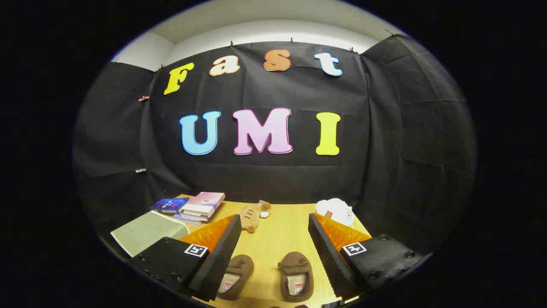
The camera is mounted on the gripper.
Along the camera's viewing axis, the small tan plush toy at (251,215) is 56.1 centimetres out.
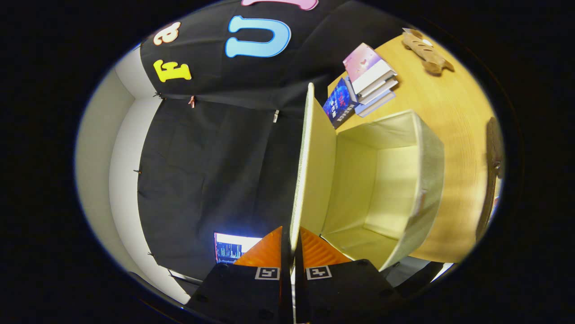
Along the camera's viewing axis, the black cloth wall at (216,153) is 88.9 centimetres out.
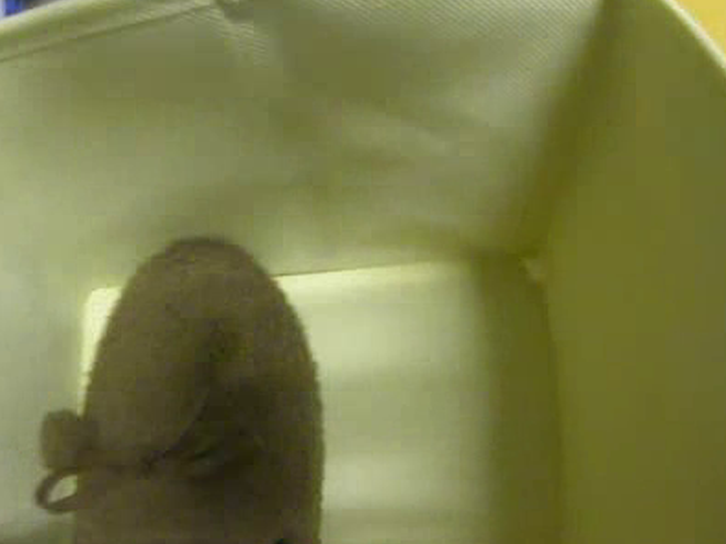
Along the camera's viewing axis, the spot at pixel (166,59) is 14.1 centimetres out.
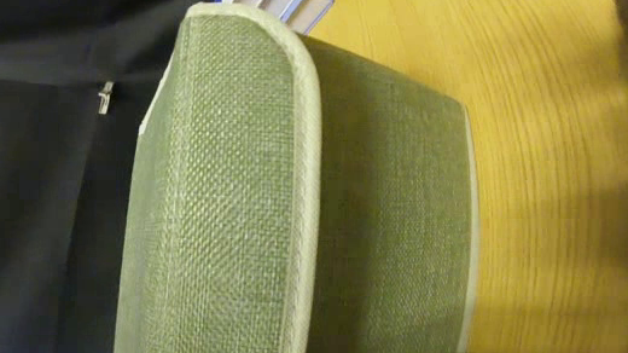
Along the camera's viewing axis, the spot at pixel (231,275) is 11.1 centimetres out.
